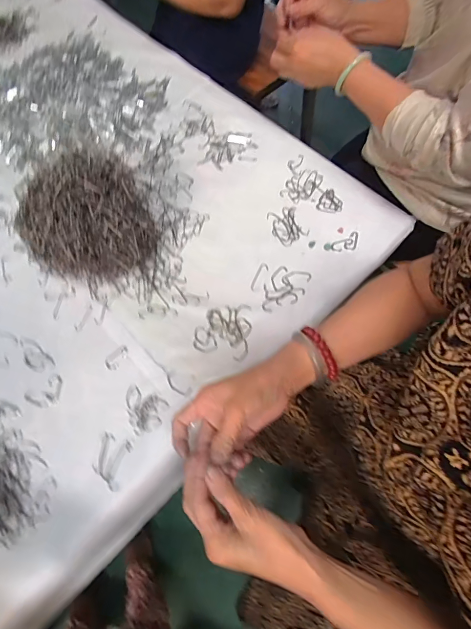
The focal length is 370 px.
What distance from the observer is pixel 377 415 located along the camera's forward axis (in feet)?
1.422

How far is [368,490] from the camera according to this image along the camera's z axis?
43.1 cm

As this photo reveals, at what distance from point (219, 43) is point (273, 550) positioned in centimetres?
116.6

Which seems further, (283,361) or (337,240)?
(337,240)

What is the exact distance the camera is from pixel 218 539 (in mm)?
308

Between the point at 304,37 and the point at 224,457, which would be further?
the point at 304,37

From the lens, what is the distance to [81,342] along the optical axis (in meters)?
0.538

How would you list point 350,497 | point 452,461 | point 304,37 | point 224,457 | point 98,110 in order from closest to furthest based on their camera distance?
point 452,461 → point 224,457 → point 350,497 → point 304,37 → point 98,110

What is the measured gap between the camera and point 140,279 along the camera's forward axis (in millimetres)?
573

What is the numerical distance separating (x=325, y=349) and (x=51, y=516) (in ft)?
1.286

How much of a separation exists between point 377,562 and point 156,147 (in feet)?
2.355

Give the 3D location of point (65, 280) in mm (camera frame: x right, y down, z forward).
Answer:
(-269, -53, 578)

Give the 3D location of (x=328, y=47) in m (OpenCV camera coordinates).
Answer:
(0.131, -0.376, 0.517)

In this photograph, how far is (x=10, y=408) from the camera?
50.7cm

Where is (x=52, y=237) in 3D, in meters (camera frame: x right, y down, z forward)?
(-0.238, -0.100, 0.476)

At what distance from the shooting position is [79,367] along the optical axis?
0.525 meters

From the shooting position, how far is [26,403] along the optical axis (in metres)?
0.508

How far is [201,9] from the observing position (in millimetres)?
768

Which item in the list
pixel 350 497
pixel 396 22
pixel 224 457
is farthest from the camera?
pixel 396 22

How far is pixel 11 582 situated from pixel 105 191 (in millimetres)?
487

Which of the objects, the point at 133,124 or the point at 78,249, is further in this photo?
the point at 133,124

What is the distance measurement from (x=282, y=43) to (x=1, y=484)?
73.4cm

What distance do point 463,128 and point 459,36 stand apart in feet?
0.399
